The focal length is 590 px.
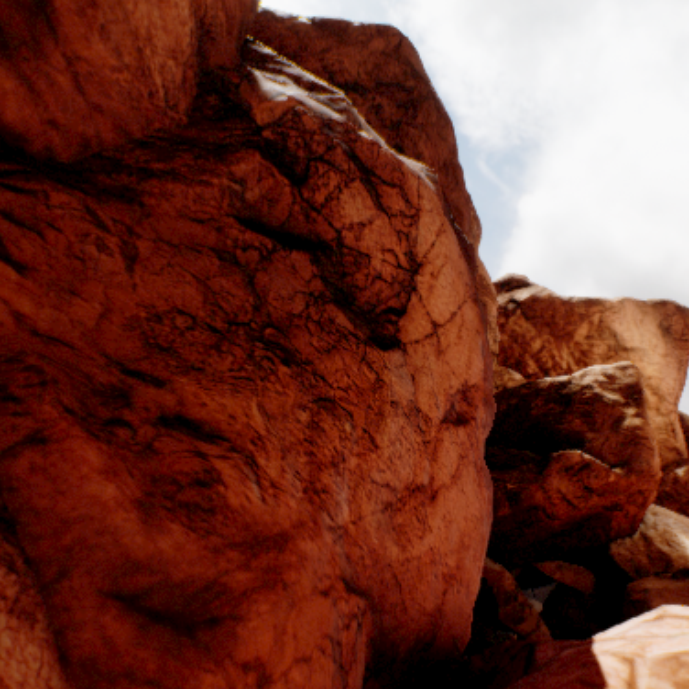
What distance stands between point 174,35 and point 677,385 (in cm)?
4758

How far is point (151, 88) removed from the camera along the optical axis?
41.0ft

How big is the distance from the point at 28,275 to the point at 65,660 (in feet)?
16.0

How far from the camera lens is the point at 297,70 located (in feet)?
58.9

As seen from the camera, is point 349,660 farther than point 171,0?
No

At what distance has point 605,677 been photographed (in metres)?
8.53

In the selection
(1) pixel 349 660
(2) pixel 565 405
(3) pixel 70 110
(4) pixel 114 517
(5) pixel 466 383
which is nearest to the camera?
(4) pixel 114 517

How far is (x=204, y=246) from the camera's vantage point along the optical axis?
37.9ft

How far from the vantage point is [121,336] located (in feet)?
28.0

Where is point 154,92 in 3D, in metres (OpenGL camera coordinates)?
(-3.69, 4.93, -12.60)

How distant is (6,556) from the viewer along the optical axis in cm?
565

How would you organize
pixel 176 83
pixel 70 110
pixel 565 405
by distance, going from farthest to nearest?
pixel 565 405 → pixel 176 83 → pixel 70 110

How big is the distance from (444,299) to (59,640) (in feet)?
40.9

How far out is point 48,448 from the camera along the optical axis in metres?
6.26

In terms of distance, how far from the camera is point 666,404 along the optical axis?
1783 inches

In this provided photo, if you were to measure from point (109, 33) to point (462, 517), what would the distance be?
12.6m

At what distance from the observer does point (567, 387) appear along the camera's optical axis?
108ft

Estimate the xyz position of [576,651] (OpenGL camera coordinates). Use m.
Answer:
(4.28, -5.66, -9.97)

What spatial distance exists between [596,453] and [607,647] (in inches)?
875

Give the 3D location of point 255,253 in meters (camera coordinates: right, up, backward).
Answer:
(-1.76, 1.80, -12.54)

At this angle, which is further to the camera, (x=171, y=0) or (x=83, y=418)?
(x=171, y=0)

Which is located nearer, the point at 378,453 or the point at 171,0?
the point at 378,453

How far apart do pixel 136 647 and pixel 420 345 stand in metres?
10.6
